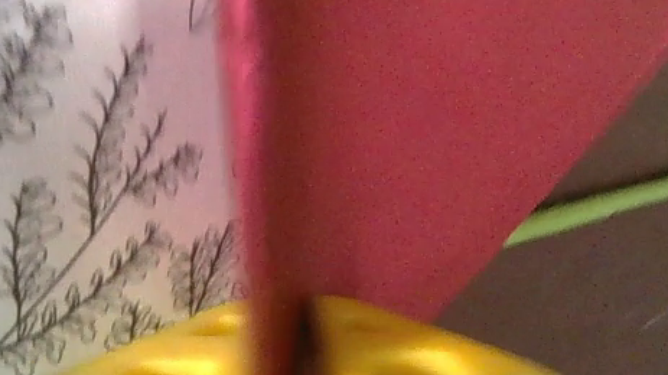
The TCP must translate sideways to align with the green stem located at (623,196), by 9.3cm to the right.
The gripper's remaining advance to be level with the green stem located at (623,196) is 5.7cm.
